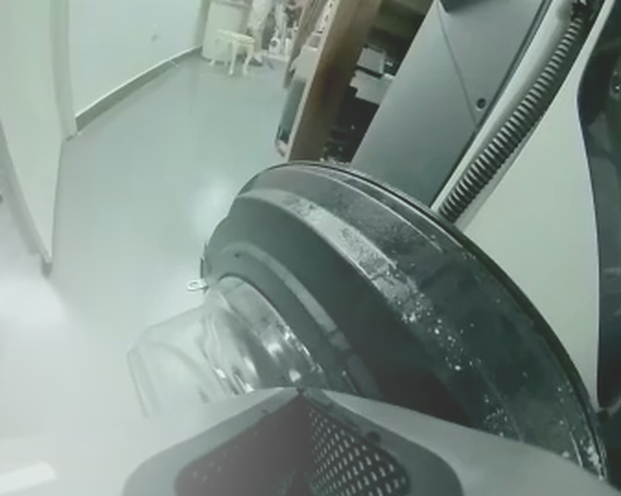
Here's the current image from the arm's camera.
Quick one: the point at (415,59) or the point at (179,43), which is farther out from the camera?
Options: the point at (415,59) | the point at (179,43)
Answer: the point at (179,43)
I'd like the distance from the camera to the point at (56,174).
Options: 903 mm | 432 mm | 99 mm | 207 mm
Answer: 903 mm
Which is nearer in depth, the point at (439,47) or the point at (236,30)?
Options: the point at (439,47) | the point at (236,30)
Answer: the point at (439,47)
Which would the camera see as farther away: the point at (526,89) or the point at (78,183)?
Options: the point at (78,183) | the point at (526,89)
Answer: the point at (78,183)
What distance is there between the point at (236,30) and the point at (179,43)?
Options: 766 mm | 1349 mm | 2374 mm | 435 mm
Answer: 766 mm
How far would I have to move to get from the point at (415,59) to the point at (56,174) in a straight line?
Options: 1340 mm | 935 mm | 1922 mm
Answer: 1340 mm
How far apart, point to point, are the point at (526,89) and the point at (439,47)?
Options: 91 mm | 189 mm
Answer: 189 mm
